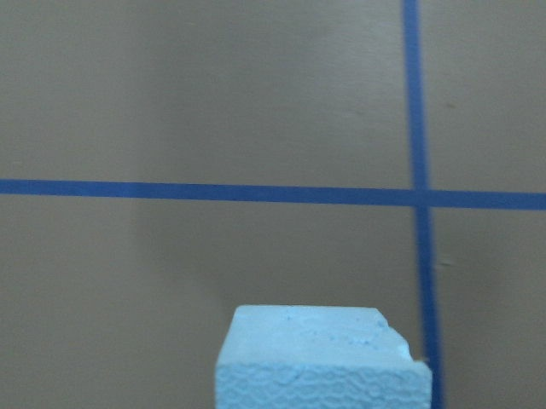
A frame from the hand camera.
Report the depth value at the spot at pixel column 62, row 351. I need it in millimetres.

248 mm

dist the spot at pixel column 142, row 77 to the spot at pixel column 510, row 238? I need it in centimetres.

25 cm

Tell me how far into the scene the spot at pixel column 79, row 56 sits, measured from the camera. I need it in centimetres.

27 cm

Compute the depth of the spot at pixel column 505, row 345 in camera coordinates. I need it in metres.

0.22 m

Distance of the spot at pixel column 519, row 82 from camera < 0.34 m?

yes

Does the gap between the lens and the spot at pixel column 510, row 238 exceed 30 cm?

no

